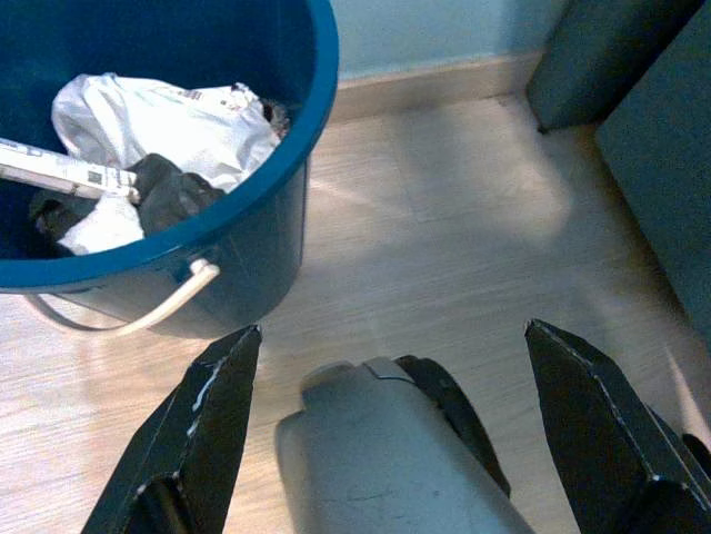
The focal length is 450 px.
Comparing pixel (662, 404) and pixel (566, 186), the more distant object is pixel (566, 186).
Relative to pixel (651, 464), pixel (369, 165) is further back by 0.552 meters.
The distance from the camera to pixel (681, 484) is 0.064 meters.
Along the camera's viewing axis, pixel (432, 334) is 0.540 meters out.
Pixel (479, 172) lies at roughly 0.627 meters from the camera.
